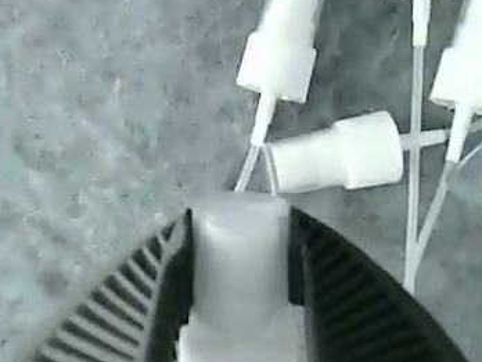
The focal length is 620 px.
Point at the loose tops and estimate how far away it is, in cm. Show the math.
Pixel: (340, 153)
Edge pixels: (273, 171), (400, 144)
Span in the image = sqrt((400 - 273)**2 + (171 - 144)**2) = 130 px
True span ~ 3.8 cm
Depth = focal length * true span / span in the image = 620 * 3.8 / 130 = 18.1 cm
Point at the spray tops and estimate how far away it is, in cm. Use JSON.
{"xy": [284, 50], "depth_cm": 18.3}
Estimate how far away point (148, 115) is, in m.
0.203
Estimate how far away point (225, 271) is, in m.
0.127
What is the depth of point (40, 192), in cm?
20.9
